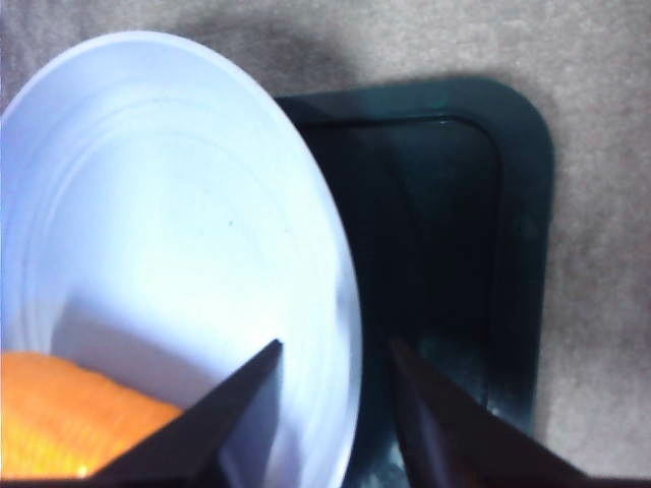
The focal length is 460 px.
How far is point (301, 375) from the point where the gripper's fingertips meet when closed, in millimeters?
33

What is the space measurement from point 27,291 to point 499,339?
0.205 metres

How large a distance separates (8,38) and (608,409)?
0.310 metres

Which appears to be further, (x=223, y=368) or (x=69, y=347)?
(x=69, y=347)

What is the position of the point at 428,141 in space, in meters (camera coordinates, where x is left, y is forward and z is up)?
(-0.027, 0.132, 0.029)

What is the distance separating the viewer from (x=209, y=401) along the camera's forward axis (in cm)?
8.7

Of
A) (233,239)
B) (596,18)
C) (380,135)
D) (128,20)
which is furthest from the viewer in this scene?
(128,20)

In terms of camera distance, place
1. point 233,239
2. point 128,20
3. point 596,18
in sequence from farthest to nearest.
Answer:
1. point 128,20
2. point 233,239
3. point 596,18

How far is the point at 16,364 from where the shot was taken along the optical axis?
186mm

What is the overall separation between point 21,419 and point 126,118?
0.116 meters

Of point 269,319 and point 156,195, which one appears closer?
point 269,319

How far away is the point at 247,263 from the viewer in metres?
0.162

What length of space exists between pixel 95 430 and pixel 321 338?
0.083 m

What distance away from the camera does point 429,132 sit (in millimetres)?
132

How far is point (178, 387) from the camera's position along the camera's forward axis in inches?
7.07

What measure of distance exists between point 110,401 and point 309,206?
0.339 feet

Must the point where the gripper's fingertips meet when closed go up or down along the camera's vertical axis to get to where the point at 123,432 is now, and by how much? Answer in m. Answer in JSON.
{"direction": "down", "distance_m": 0.034}

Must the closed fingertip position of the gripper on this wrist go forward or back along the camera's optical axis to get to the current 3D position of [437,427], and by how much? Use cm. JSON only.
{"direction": "back", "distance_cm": 4.4}

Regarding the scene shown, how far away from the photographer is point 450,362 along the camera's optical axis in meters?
0.131

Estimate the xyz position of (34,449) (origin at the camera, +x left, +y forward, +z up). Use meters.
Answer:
(0.100, 0.153, -0.070)

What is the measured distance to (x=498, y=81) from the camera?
12.6 centimetres

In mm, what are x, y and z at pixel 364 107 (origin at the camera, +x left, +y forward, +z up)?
(-9, 139, 41)

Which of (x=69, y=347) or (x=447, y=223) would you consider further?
(x=69, y=347)

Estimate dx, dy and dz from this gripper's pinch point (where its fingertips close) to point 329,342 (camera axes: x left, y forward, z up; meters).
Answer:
(0.002, 0.021, -0.002)

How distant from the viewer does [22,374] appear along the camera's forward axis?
0.180 m

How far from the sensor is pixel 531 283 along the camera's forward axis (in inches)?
4.69
